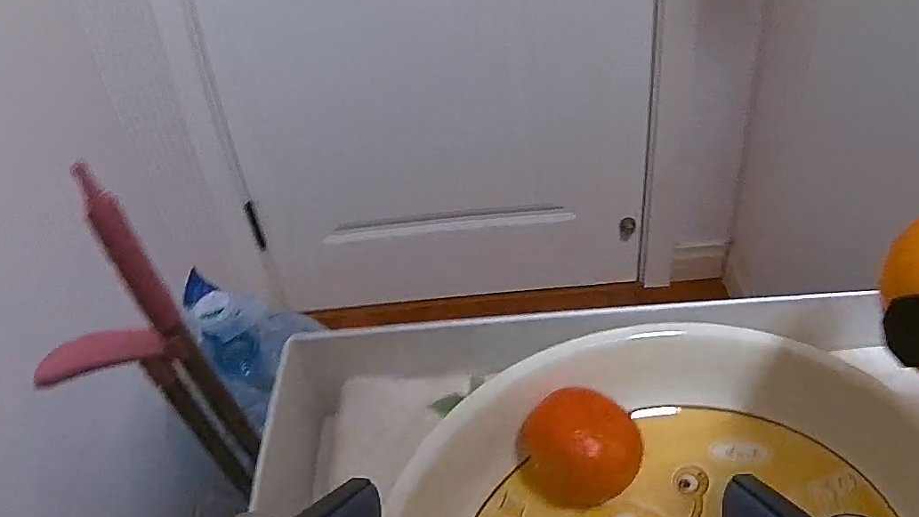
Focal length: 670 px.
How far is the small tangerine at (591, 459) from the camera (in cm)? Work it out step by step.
Actual span ≈ 3.9 cm
Edges: (533, 407), (624, 489)
Span in pixels = √((624 - 533)² + (489 - 407)²) = 122 px
Distance = focal length × actual span / span in pixels = 670 × 3.9 / 122 = 21.4 cm
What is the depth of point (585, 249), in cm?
132.1
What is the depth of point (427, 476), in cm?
19.7
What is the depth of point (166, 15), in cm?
83.0
